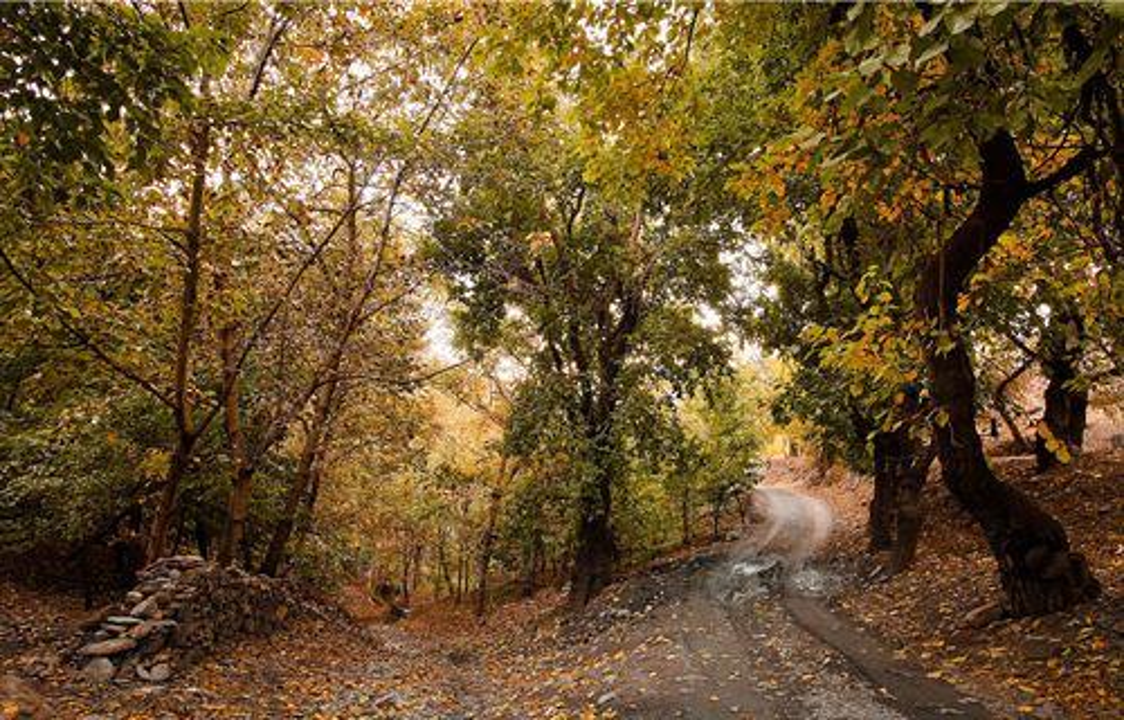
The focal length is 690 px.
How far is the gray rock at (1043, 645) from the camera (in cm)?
708.2
